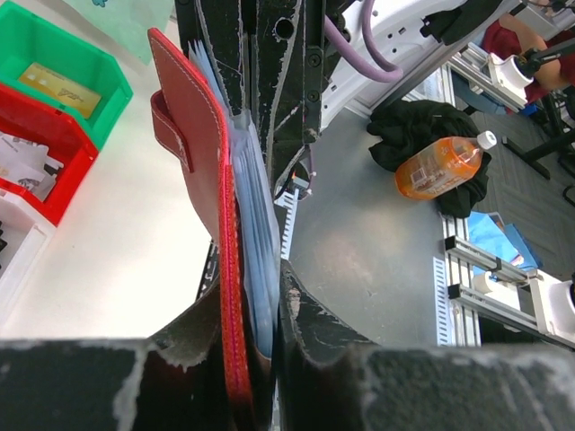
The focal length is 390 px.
- Is the surface at (16,239) in excess of 800 mm from the lens? Return a boolean.
- False
- How far does the red cover at (191,118) sit from the surface at (458,87)?
- Just about 1458 mm.
- Camera distance of the red cover at (191,118)?
- That's 139 mm.
- Quick sanity check: the surface at (460,205) more than 500 mm out from the camera? Return a boolean.
- True
- Give me the depth of the surface at (83,209).
- 497 mm from the camera.
- What's the distance from my viewpoint to the surface at (458,87)?
- Its depth is about 1388 mm.
- What is the distance between the surface at (554,264) and the surface at (44,292), measured point to point?
- Somewhere around 3419 mm.
- Quick one: depth of the surface at (113,32)?
- Around 560 mm.
